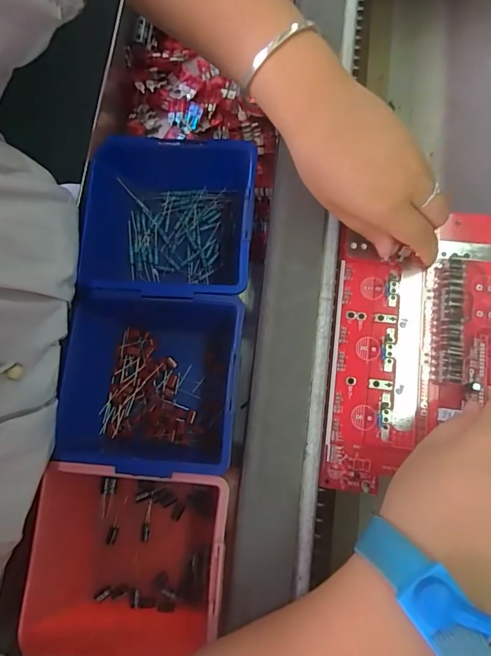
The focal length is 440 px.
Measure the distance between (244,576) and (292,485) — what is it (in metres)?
0.061

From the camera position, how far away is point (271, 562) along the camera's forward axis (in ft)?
0.892

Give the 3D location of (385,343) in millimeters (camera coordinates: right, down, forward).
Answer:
(95, 11, 299)

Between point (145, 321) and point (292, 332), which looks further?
point (145, 321)

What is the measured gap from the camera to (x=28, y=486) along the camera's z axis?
10.53 inches

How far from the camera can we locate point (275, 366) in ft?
0.963

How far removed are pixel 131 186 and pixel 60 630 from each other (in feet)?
1.085

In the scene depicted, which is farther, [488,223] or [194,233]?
[194,233]

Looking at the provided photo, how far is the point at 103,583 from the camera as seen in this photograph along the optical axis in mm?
324

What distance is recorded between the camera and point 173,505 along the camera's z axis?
1.080 ft

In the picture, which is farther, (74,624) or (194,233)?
(194,233)

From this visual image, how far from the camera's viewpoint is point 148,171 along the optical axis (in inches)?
14.16

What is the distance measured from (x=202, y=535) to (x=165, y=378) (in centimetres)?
12.0

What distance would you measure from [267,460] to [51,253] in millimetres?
191

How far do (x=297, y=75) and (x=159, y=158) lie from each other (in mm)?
135

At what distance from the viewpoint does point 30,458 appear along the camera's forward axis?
266 millimetres

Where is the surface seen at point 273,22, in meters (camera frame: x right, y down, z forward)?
(0.016, -0.177, 0.255)

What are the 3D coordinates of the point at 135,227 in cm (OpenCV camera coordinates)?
(-9.4, -8.6, 37.7)

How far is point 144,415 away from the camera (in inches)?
13.37

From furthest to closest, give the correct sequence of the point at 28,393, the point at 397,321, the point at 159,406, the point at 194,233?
the point at 194,233, the point at 159,406, the point at 397,321, the point at 28,393

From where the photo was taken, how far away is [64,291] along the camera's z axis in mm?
285

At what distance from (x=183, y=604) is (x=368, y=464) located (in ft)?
0.550

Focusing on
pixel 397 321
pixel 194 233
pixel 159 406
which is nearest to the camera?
pixel 397 321
